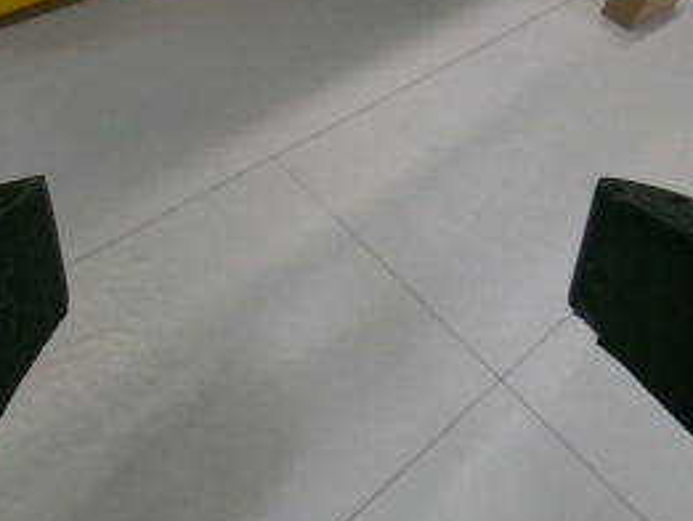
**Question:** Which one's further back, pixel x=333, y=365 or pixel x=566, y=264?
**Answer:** pixel x=566, y=264

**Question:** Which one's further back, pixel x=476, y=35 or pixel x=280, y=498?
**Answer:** pixel x=476, y=35

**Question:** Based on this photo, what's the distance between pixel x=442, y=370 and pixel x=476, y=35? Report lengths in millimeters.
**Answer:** around 145 millimeters

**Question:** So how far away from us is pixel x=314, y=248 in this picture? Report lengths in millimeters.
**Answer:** around 166 millimeters

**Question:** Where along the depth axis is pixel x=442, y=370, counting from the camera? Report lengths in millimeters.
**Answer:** around 154 millimeters

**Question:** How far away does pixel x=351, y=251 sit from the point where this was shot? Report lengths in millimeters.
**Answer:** around 168 millimeters

